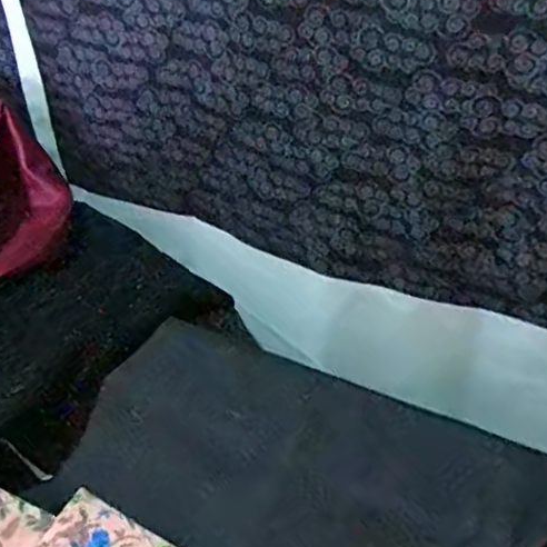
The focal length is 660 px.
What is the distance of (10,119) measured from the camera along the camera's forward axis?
2.429 feet

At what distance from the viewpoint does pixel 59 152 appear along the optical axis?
0.890 meters

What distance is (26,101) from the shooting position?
85.1cm

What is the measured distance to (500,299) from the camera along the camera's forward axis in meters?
0.748

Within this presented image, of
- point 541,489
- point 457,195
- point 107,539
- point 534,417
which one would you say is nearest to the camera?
point 107,539

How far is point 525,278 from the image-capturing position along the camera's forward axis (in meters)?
0.722

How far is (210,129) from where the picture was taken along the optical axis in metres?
0.777

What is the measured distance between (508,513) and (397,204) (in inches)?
11.99

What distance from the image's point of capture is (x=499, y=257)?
0.716m

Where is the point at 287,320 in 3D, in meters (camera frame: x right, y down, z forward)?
(0.013, 0.058, 0.872)

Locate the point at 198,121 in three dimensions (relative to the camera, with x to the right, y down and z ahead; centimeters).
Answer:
(-9.1, -18.3, 78.3)

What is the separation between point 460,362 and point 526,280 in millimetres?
143

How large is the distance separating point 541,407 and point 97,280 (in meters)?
0.513

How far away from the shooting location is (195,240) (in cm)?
89.6

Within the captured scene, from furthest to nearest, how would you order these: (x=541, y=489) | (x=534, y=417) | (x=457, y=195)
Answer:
(x=534, y=417) > (x=457, y=195) > (x=541, y=489)

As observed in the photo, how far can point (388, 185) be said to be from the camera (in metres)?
0.713

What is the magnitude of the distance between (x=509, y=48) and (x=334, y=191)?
22.0 cm

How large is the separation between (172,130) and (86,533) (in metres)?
0.487

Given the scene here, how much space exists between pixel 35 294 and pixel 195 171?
0.922 feet

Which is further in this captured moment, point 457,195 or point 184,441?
point 457,195

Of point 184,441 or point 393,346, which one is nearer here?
point 184,441

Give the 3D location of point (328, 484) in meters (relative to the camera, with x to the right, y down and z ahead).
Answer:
(0.041, 0.175, 0.589)

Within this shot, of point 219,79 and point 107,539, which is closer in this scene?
point 107,539
